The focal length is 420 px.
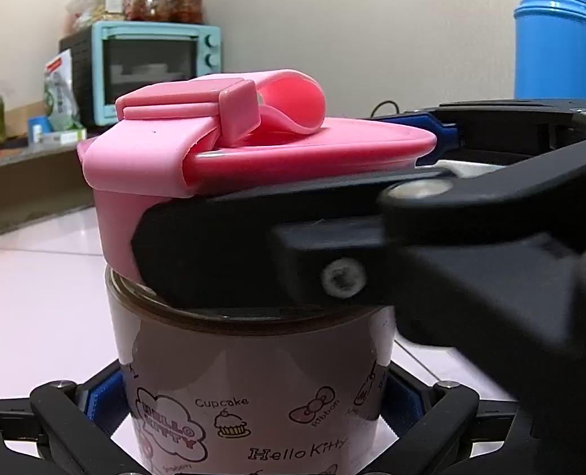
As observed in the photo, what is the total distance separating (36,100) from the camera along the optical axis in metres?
1.039

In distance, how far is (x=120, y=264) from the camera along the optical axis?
8.0 cm

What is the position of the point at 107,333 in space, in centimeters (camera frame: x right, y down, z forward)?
(-12.5, 6.4, 25.9)

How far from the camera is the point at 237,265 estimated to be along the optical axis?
0.210ft

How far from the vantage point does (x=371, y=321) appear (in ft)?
0.284

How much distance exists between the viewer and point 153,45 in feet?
3.524

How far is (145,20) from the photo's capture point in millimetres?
1047

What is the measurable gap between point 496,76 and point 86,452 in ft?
3.278

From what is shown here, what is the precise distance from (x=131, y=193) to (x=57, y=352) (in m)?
0.217

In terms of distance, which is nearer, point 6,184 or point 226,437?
point 226,437

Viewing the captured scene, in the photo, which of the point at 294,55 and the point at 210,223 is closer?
the point at 210,223

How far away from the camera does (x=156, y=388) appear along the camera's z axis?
0.086m

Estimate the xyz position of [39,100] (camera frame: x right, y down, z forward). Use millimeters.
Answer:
(-741, -422, 1040)

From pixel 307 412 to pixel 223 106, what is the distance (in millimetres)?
64

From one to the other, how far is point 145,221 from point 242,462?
0.059 m

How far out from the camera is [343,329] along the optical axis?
0.081 m

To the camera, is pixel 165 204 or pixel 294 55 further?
pixel 294 55

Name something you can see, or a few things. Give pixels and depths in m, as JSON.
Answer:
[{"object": "Hello Kitty bottle", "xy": [252, 394], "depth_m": 0.080}, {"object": "blue thermos jug", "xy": [568, 35], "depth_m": 0.361}]
